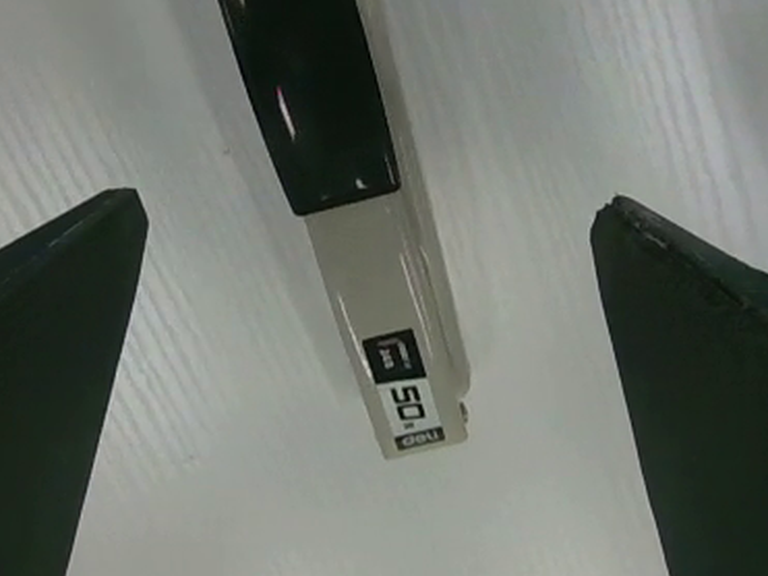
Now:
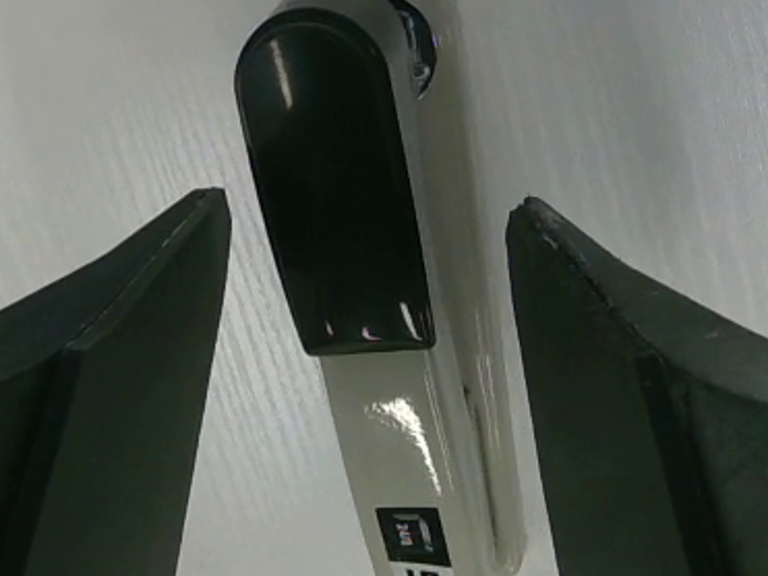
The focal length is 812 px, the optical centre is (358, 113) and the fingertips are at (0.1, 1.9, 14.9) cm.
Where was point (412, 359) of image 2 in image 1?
[384, 203]
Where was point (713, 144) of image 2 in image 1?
[582, 13]
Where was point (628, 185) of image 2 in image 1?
[519, 56]
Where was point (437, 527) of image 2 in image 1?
[413, 345]
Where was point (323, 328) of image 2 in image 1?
[309, 189]
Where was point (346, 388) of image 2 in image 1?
[330, 238]
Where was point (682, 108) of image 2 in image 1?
out of view
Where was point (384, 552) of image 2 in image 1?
[370, 376]
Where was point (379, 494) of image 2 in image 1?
[366, 327]
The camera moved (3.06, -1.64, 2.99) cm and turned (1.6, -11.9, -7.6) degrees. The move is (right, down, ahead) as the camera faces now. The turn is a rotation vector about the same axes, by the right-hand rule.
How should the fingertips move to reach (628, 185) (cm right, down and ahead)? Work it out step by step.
In image 1: (519, 56)
Lens distortion: small
Without the rotation = (519, 56) rotated by (-1.6, 11.9, 7.6) degrees = (709, 111)
Shift in x = 709 − 628 = 81 px
Pixels from centre = 709 − 358 = 351 px
Depth = (focal length × move right − pixels from centre × move ahead) ÷ shift = (812 × 3.06 − 351 × 2.99) ÷ 81 = (2484.72 − 1049.49) ÷ 81 = 1435.23 ÷ 81 = 17.7 cm
Right of the camera = (x − centre x) × depth ÷ focal length = (628 − 358) × 17.7 ÷ 812 = 5.9 cm
Down from the camera = (y − centre y) × depth ÷ focal length = (185 − 113) × 17.7 ÷ 812 = 1.6 cm
Offset = (right, down, depth) − fingertips = (5.9, 1.6, 17.7) − (0.1, 1.9, 14.9) = (5.8, -0.3, 2.8) cm
Is that point where the fingertips would close? no
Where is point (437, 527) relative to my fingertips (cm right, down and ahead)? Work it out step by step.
In image 1: (413, 345)
Lens distortion: small
Without the rotation = (413, 345) rotated by (-1.6, 11.9, 7.6) degrees = (553, 395)
Shift in y = 395 − 527 = -132 px
Pixels from centre = 395 − 113 = 282 px
Depth = (focal length × move down − pixels from centre × move ahead) ÷ shift = (812 × (-1.64) − 282 × 2.99) ÷ (-132) = (-1331.68 − 843.18) ÷ (-132) = -2174.86 ÷ (-132) = 16.5 cm
Right of the camera = (x − centre x) × depth ÷ focal length = (437 − 358) × 16.5 ÷ 812 = 1.6 cm
Down from the camera = (y − centre y) × depth ÷ focal length = (527 − 113) × 16.5 ÷ 812 = 8.4 cm
Offset = (right, down, depth) − fingertips = (1.6, 8.4, 16.5) − (0.1, 1.9, 14.9) = (1.5, 6.5, 1.6) cm
Is that point where the fingertips would close? no
